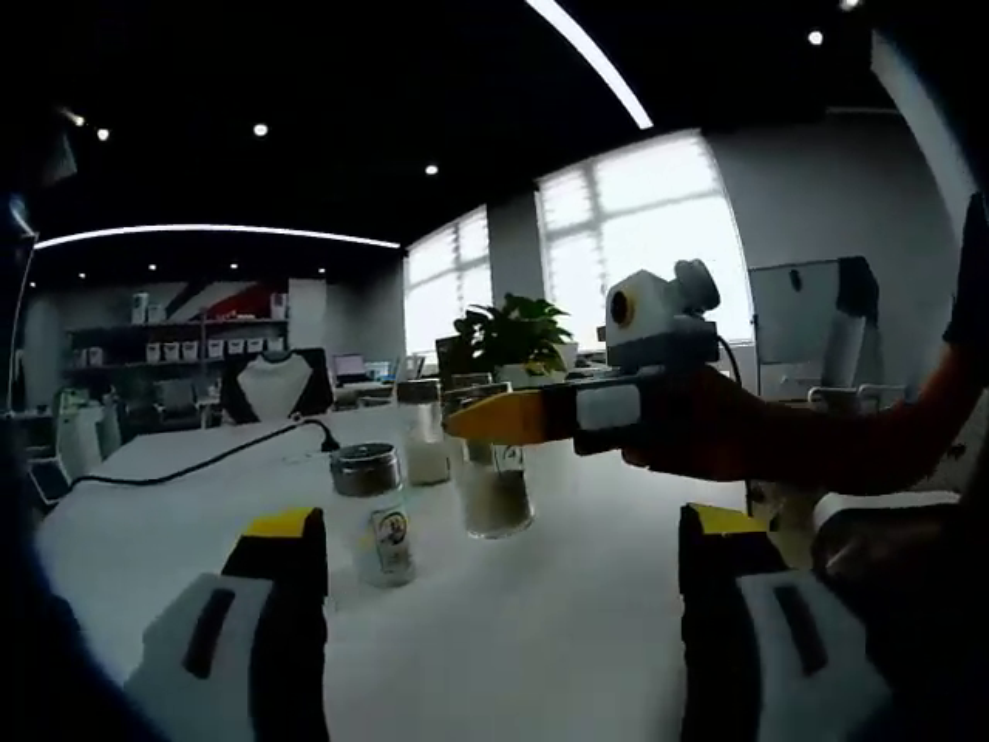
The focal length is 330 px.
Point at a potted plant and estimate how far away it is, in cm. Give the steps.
Pixel: (510, 340)
Endpoints: (456, 331), (560, 347)
Size in pixels = √((560 − 456)² + (347 − 331)²) = 105 px
Real size ≈ 36.4 cm
Depth = focal length × real size ÷ size in pixels = 330 × 36.4 ÷ 105 = 114.4 cm
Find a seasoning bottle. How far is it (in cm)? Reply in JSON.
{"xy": [365, 470], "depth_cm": 16.6}
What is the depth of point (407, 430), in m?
0.361
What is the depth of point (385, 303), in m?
4.669
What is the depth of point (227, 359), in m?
0.921
